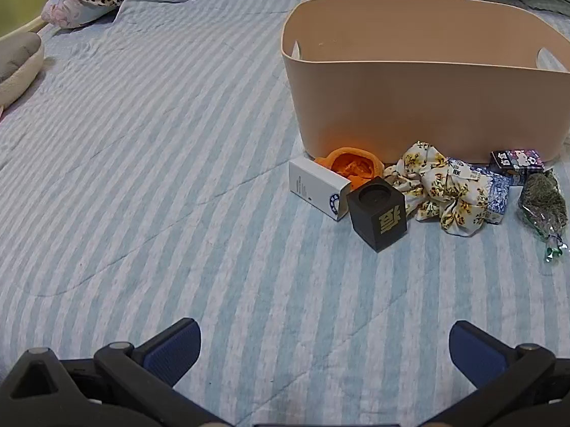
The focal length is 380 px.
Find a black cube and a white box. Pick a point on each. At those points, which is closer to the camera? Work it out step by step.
Black cube: pixel (377, 214), depth ≈ 27.0 cm
White box: pixel (318, 187), depth ≈ 31.4 cm
Compare the depths: 27.0 < 31.4
Answer: black cube
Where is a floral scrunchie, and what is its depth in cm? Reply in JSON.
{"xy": [442, 195], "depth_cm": 28.7}
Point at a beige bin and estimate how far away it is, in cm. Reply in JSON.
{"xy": [431, 99], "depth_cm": 28.7}
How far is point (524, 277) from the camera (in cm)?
27.4
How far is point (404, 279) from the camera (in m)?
0.283
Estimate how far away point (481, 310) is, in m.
0.262
